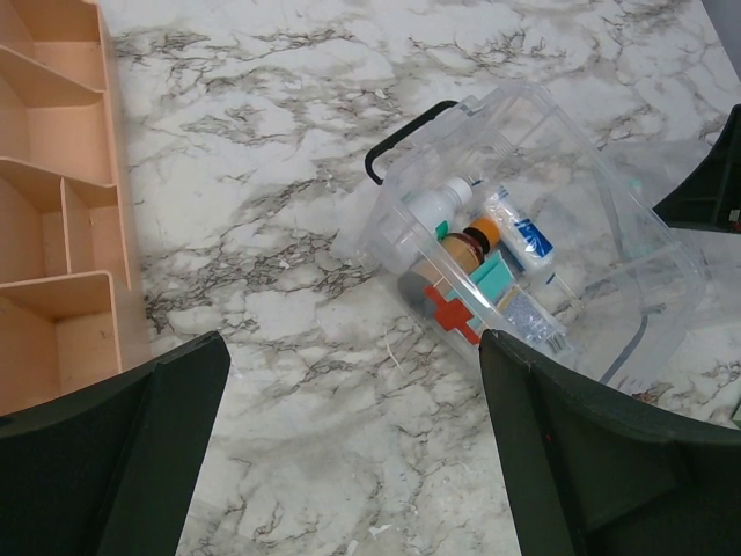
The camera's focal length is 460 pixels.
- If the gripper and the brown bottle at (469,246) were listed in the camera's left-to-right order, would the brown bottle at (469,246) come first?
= no
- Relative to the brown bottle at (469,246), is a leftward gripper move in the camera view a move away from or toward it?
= away from
